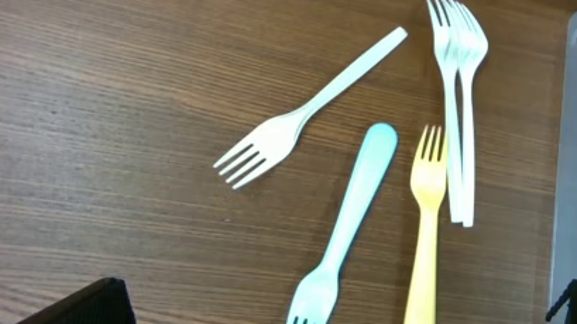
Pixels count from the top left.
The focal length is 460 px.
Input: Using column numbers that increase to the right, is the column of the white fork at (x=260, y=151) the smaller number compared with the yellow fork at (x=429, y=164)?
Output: Yes.
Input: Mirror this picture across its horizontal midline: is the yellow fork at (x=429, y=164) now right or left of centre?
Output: Right.
